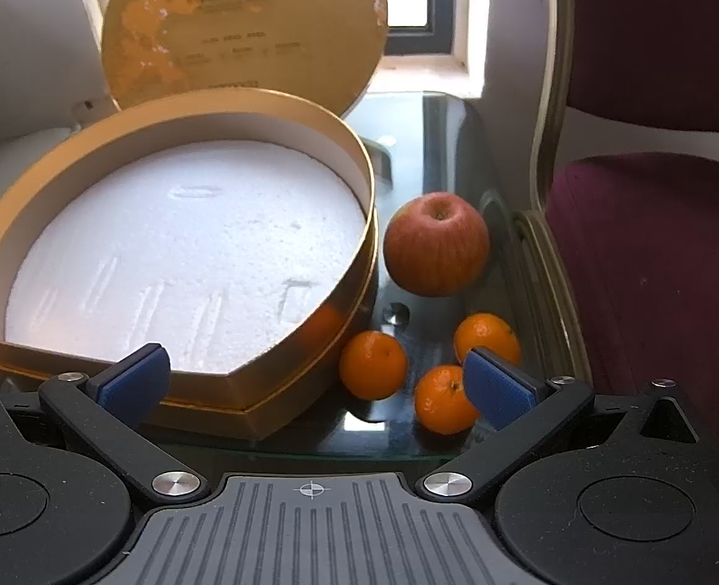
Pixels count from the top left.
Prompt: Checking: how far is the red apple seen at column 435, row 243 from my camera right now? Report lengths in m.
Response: 0.321 metres.

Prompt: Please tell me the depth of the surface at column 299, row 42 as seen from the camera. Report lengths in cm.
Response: 46.2 centimetres.

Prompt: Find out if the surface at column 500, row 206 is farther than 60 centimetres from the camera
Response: No.

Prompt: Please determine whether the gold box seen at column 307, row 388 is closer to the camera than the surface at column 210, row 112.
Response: Yes.

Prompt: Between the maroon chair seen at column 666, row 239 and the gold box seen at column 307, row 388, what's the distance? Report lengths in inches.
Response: 13.6 inches.

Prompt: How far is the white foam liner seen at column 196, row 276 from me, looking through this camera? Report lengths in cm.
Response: 36.9 centimetres.

